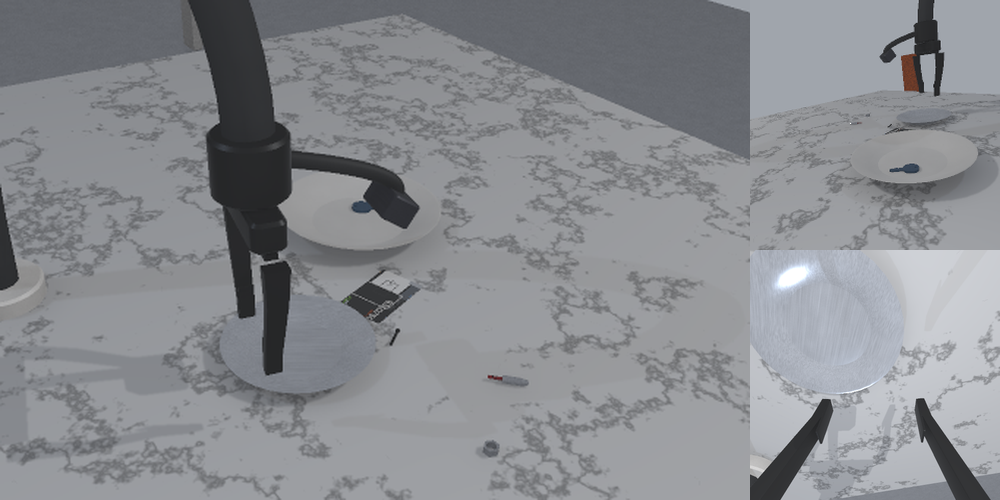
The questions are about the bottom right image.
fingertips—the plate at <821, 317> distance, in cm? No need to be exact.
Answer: 10
